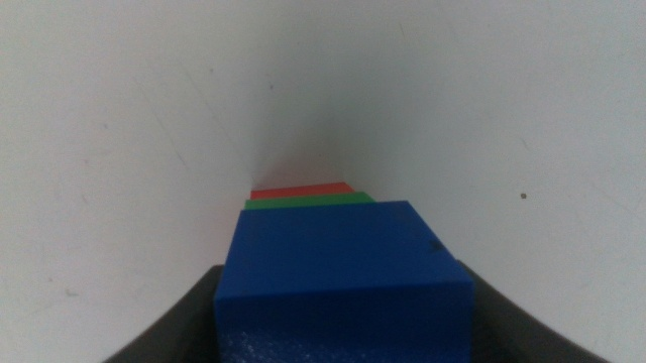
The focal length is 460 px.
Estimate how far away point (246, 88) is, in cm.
22.7
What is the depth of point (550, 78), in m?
0.242
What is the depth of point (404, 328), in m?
0.095
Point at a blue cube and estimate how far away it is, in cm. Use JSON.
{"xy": [346, 286], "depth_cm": 9.3}
